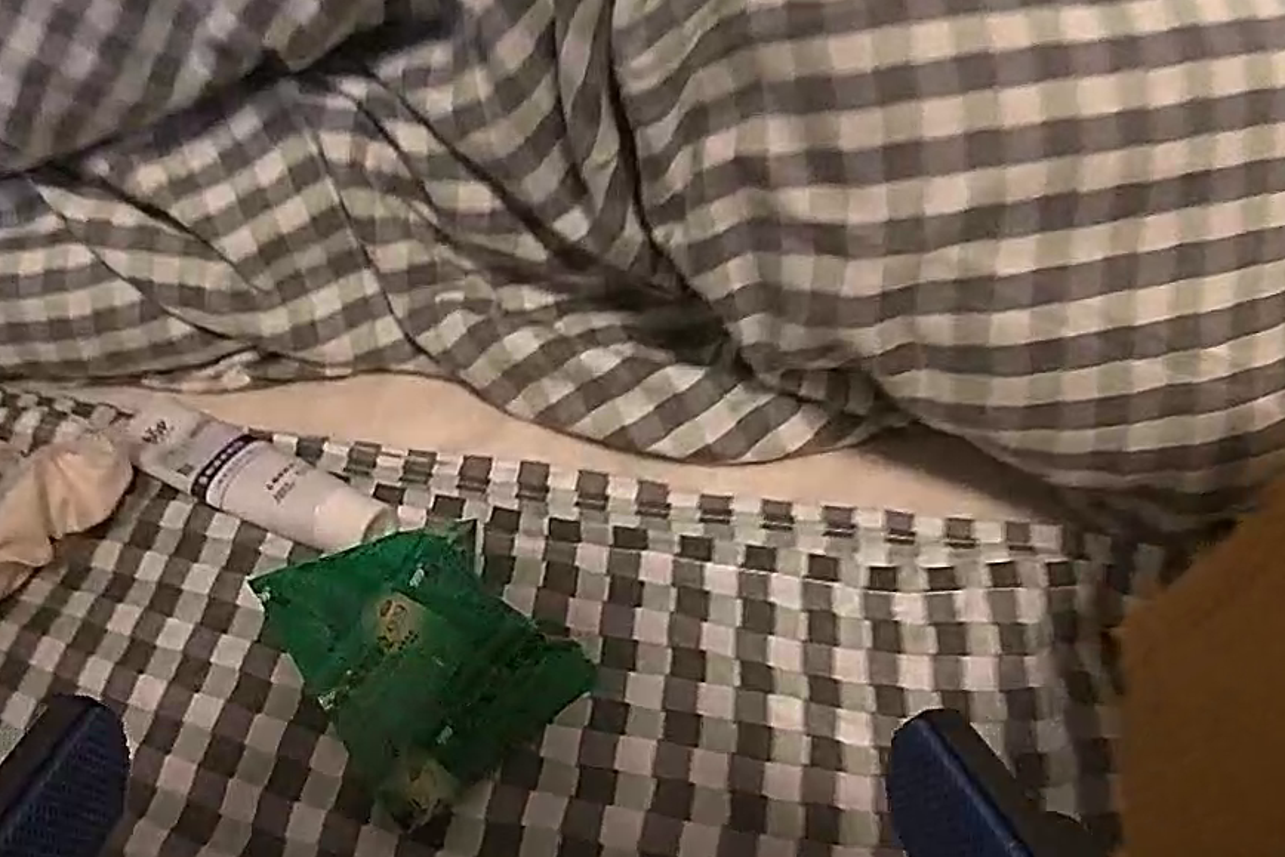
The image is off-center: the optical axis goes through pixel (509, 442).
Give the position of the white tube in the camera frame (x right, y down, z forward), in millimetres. (-76, 11, 268)
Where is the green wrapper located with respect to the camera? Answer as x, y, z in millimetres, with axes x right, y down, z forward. (-21, 52, 214)
